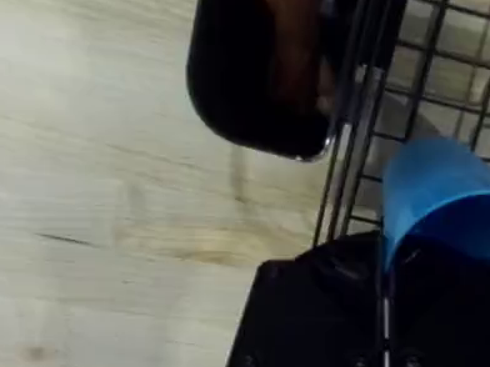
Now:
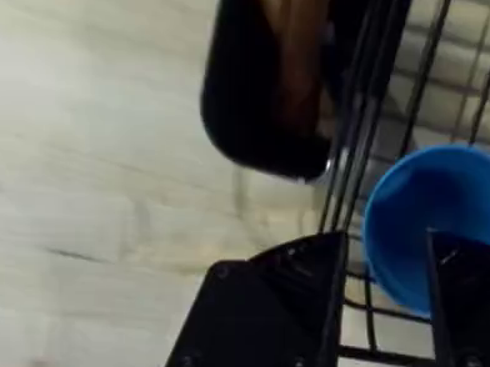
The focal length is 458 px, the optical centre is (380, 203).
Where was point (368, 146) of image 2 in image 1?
[371, 124]
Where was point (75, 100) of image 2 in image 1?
[63, 77]
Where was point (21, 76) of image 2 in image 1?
[5, 53]
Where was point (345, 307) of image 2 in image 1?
hidden
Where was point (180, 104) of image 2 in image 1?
[173, 80]
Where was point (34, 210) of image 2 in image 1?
[25, 193]
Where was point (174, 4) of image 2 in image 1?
out of view
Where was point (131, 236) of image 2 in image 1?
[127, 220]
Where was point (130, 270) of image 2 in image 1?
[126, 255]
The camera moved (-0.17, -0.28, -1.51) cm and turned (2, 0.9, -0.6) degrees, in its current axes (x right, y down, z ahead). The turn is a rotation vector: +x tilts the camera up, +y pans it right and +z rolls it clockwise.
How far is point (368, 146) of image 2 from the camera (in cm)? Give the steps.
In image 1: (371, 124)
Lens distortion: small
With the camera's turn undone = (371, 124) rotated by (-2, -0.9, 0.6) degrees = (365, 140)
Parallax in y = 140 - 146 = -6 px, too small to triangulate
Depth ≈ 30.7 cm
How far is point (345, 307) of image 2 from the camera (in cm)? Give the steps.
In image 1: hidden, so can't triangulate
Depth ≈ 33.0 cm
